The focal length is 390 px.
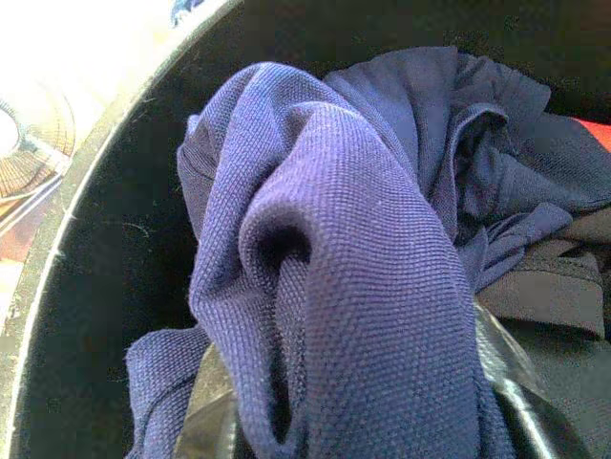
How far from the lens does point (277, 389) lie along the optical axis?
0.060 meters

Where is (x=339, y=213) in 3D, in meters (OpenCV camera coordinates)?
(0.005, -0.002, 0.061)

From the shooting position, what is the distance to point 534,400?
61 mm

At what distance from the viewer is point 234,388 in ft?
0.205

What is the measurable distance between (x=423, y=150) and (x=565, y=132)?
0.063 m

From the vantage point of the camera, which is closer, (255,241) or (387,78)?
(255,241)

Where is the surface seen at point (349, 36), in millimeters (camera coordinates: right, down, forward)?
(16, -76, 154)

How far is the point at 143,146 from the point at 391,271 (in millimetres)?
106

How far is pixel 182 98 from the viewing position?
134 mm

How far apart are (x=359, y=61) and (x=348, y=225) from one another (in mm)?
126

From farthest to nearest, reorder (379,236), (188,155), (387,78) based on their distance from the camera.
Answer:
1. (387,78)
2. (188,155)
3. (379,236)

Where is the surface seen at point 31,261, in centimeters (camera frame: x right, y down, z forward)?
(-8.4, 1.0, 11.7)

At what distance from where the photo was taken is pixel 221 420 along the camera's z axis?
6.2cm

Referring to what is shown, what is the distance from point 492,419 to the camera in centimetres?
5.9

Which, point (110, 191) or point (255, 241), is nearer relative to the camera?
point (255, 241)

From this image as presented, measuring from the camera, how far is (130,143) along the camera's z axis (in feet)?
0.422

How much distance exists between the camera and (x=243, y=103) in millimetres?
87

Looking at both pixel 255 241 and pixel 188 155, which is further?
pixel 188 155

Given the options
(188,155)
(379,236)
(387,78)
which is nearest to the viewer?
(379,236)

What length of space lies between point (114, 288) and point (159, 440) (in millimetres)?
75

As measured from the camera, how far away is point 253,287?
0.224 feet

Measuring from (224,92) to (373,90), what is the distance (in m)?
0.073

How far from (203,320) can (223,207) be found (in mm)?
21
